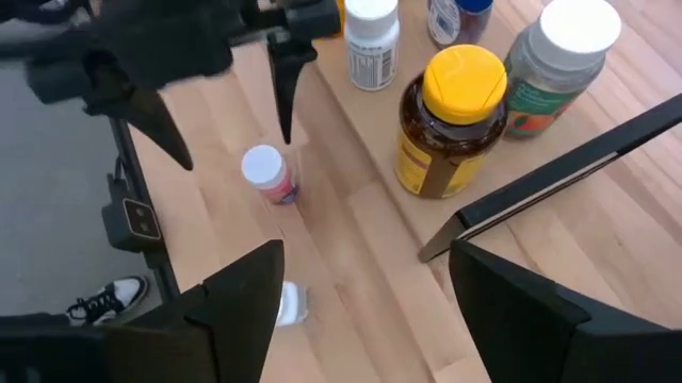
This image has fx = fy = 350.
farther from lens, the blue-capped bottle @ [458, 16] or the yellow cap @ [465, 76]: the blue-capped bottle
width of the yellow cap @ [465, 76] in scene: 1.8 inches
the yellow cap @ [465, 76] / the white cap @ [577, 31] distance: 3.7 inches
